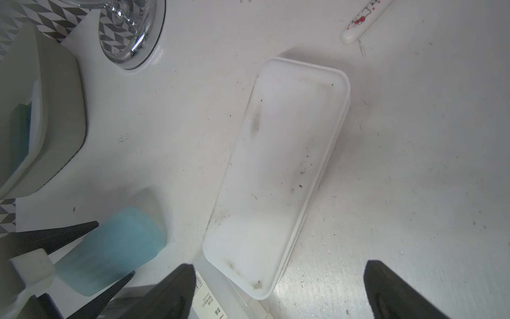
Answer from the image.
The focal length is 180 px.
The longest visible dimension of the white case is 202 mm.
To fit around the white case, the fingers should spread 86 mm.
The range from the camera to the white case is 160 mm.
